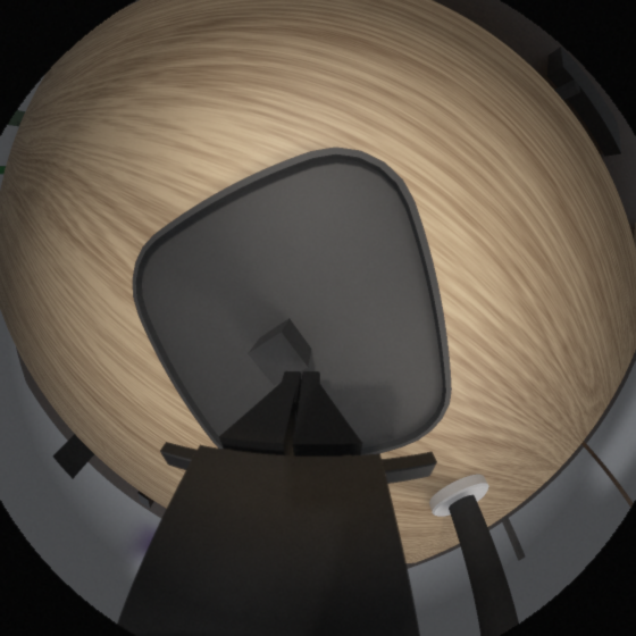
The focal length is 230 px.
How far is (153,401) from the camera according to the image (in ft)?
0.622

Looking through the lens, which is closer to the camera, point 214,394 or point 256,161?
point 256,161

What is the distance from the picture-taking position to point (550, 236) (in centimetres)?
11.7

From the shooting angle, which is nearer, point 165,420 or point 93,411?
point 165,420

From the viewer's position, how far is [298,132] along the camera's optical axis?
0.375ft

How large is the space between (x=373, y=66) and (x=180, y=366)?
29.0 cm

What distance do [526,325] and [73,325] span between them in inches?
19.94

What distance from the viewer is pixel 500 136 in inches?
3.85

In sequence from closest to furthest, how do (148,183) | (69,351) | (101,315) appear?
1. (148,183)
2. (101,315)
3. (69,351)

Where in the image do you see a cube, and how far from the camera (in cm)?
(281, 352), 12.8 cm

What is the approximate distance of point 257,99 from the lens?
0.105 m

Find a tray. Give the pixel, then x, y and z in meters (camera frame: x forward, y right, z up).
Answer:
[315,273], at (0.140, -0.002, 0.028)

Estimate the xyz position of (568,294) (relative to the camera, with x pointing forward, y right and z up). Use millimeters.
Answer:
(129, 255, 24)

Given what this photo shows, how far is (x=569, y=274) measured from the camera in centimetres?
12.3

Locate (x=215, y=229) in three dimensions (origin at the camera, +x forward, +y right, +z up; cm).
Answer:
(13.4, -6.9, 5.9)

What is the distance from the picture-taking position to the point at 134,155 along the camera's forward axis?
4.58 inches

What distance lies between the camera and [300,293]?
144 mm

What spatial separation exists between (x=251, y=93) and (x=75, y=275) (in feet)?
0.868

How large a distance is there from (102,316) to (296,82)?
27.8 centimetres
